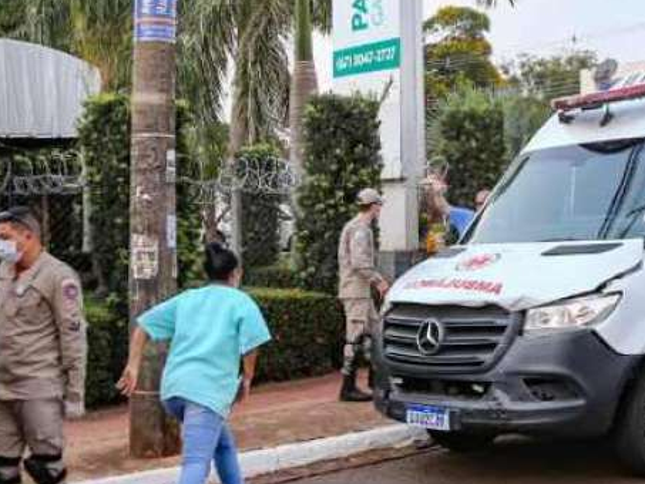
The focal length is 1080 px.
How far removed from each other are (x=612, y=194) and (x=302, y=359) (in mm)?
4687

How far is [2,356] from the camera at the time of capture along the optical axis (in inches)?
210

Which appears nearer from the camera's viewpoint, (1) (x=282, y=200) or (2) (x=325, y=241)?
(2) (x=325, y=241)

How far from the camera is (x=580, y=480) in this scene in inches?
257

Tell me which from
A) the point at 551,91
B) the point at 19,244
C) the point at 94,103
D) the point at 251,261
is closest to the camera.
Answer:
the point at 19,244

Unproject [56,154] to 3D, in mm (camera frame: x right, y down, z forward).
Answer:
(-3211, -1062, 13346)

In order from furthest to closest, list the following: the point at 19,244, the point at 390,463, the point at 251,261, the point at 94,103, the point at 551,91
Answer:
the point at 551,91
the point at 251,261
the point at 94,103
the point at 390,463
the point at 19,244

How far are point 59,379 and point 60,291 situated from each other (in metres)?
0.44

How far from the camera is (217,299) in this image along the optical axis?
5.46 meters

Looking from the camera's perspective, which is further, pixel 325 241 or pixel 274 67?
pixel 274 67

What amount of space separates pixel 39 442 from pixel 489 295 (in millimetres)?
2576

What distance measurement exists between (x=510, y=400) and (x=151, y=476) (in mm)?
2324

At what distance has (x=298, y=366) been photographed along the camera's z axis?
1081cm

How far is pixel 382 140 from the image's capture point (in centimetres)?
1168

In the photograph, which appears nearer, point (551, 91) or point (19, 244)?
point (19, 244)

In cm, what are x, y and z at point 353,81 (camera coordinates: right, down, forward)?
(35, -177, 1192)

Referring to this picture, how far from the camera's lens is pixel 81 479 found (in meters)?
6.87

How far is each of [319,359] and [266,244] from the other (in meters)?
8.30

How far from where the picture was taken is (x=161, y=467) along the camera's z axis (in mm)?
7055

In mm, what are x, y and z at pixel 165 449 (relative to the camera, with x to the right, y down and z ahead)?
(-1040, 1383, 7318)

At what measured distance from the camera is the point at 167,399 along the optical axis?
5.41 meters

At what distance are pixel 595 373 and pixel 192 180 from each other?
212 inches

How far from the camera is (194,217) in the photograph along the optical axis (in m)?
10.4
